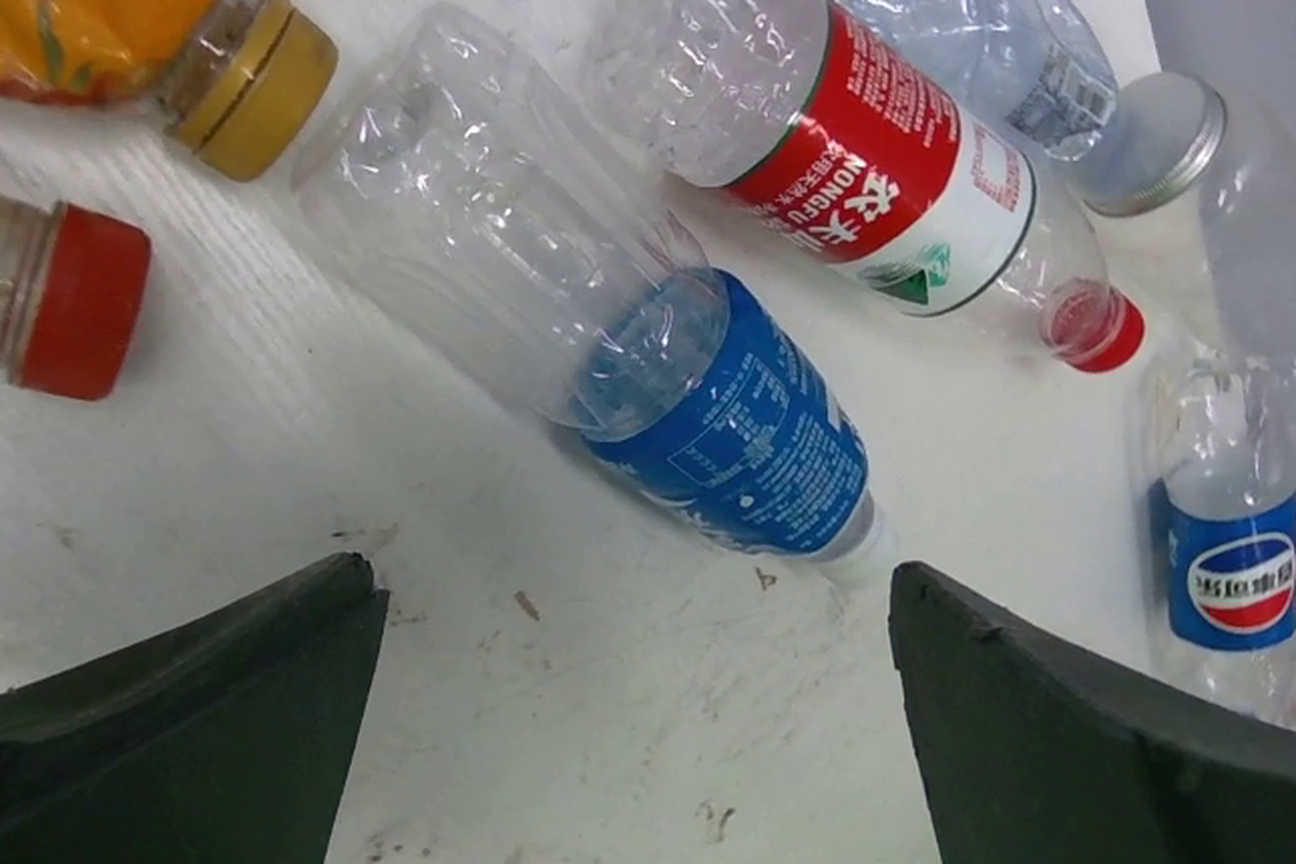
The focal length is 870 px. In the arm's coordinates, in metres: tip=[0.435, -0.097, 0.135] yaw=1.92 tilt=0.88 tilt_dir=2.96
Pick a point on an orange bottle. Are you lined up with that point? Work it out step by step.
Orange bottle: at (197, 49)
Going straight down, the gripper lands at: (426, 472)
Offset right in the image ≈ -0.055 m
Offset up in the image ≈ 0.095 m
Image right, in the arm's axes = (cos(yaw), sin(yaw)) = (cos(1.92), sin(1.92)) = (-0.342, 0.940)
Image up, in the arm's axes = (-sin(yaw), cos(yaw)) = (-0.940, -0.342)
Move = offset right * image right + offset up * image up = -0.055 * (-0.342, 0.940) + 0.095 * (-0.940, -0.342) = (-0.070, -0.084) m
Goal = tip + move = (0.435, -0.097) + (-0.070, -0.084) = (0.365, -0.181) m
Distance to move = sqrt((-0.070)^2 + (-0.084)^2) = 0.109 m
Lined up (within 0.02 m)? 0.109 >= 0.02, so no
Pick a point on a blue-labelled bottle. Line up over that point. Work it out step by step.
Blue-labelled bottle: at (465, 191)
Going straight down, the gripper lands at: (426, 472)
Offset right in the image ≈ 0.006 m
Offset up in the image ≈ 0.075 m
Image right, in the arm's axes = (cos(yaw), sin(yaw)) = (cos(1.92), sin(1.92)) = (-0.342, 0.940)
Image up, in the arm's axes = (-sin(yaw), cos(yaw)) = (-0.940, -0.342)
Move = offset right * image right + offset up * image up = 0.006 * (-0.342, 0.940) + 0.075 * (-0.940, -0.342) = (-0.073, -0.020) m
Goal = tip + move = (0.435, -0.097) + (-0.073, -0.020) = (0.362, -0.117) m
Distance to move = sqrt((-0.073)^2 + (-0.020)^2) = 0.076 m
Lined up to begin with (within 0.02 m)? 0.076 >= 0.02, so no
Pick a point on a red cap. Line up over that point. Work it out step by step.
Red cap: at (97, 266)
Going straight down, the gripper lands at: (426, 472)
Offset right in the image ≈ -0.075 m
Offset up in the image ≈ 0.053 m
Image right, in the arm's axes = (cos(yaw), sin(yaw)) = (cos(1.92), sin(1.92)) = (-0.342, 0.940)
Image up, in the arm's axes = (-sin(yaw), cos(yaw)) = (-0.940, -0.342)
Move = offset right * image right + offset up * image up = -0.075 * (-0.342, 0.940) + 0.053 * (-0.940, -0.342) = (-0.024, -0.089) m
Goal = tip + move = (0.435, -0.097) + (-0.024, -0.089) = (0.411, -0.186) m
Distance to move = sqrt((-0.024)^2 + (-0.089)^2) = 0.092 m
Lined up to begin with (within 0.02 m)? 0.092 >= 0.02, so no
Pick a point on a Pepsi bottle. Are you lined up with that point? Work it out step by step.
Pepsi bottle: at (1228, 400)
Going straight down, the gripper lands at: (426, 472)
Offset right in the image ≈ 0.366 m
Offset up in the image ≈ 0.011 m
Image right, in the arm's axes = (cos(yaw), sin(yaw)) = (cos(1.92), sin(1.92)) = (-0.342, 0.940)
Image up, in the arm's axes = (-sin(yaw), cos(yaw)) = (-0.940, -0.342)
Move = offset right * image right + offset up * image up = 0.366 * (-0.342, 0.940) + 0.011 * (-0.940, -0.342) = (-0.136, 0.340) m
Goal = tip + move = (0.435, -0.097) + (-0.136, 0.340) = (0.299, 0.243) m
Distance to move = sqrt((-0.136)^2 + 0.340^2) = 0.366 m
Lined up (within 0.02 m)? 0.366 >= 0.02, so no
